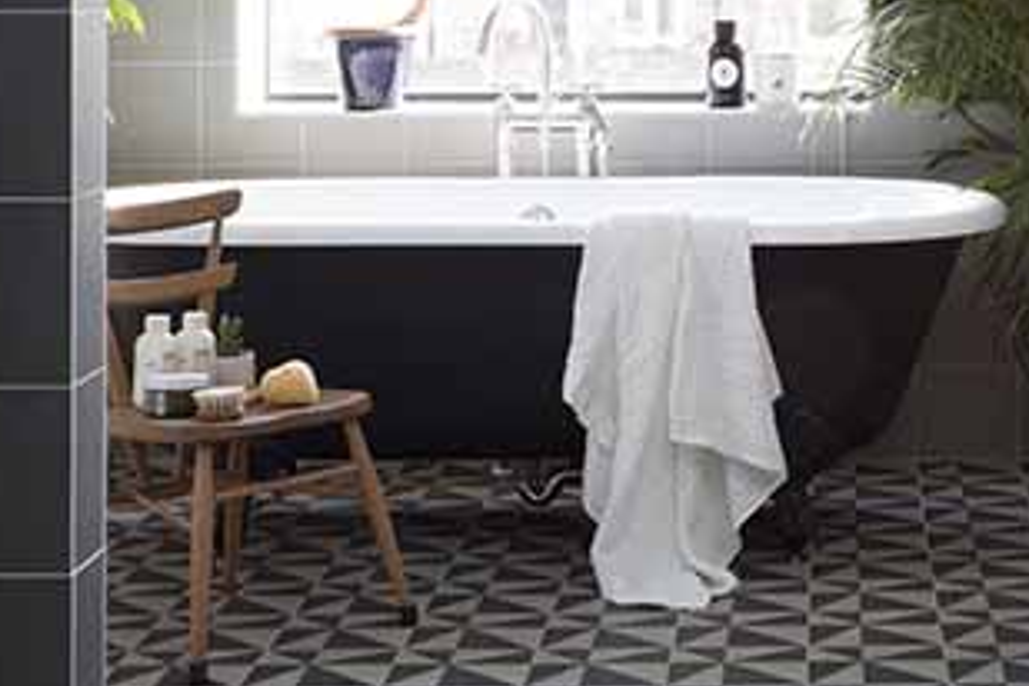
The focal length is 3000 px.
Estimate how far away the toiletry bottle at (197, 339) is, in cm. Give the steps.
Edge pixels: (196, 309), (195, 373)
True size ≈ 11.3 cm
Size in the image = √((196 − 195)² + (373 − 309)²) = 64 px
Depth = focal length × true size / size in the image = 3000 × 11.3 / 64 = 529.7 cm
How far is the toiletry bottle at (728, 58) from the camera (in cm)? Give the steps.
Edge pixels: (725, 18), (726, 109)
True size ≈ 21.9 cm
Size in the image = √((726 − 725)² + (109 − 18)²) = 91 px
Depth = focal length × true size / size in the image = 3000 × 21.9 / 91 = 722.0 cm
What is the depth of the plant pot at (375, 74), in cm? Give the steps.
Edge pixels: (370, 26), (370, 112)
True size ≈ 20.7 cm
Size in the image = 112 − 26 = 86 px
Depth = focal length × true size / size in the image = 3000 × 20.7 / 86 = 722.1 cm
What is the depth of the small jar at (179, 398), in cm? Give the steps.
Edge pixels: (143, 387), (208, 387)
True size ≈ 11.4 cm
Size in the image = 208 − 143 = 65 px
Depth = focal length × true size / size in the image = 3000 × 11.4 / 65 = 526.2 cm
